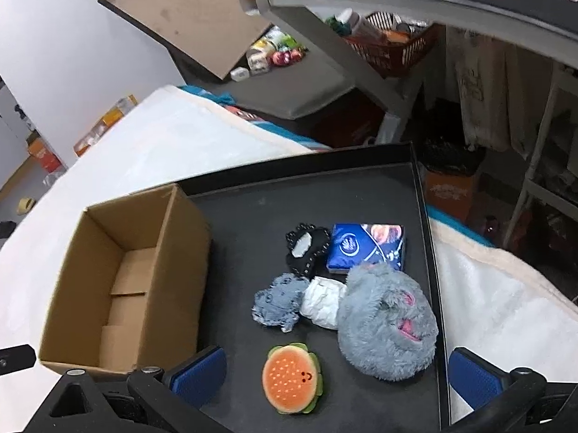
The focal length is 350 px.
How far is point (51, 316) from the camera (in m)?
0.273
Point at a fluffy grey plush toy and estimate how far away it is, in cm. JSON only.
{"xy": [387, 327], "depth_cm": 25.3}
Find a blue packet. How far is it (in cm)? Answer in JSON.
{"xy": [356, 243], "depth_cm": 33.8}
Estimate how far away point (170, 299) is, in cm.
28.3
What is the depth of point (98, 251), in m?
0.360
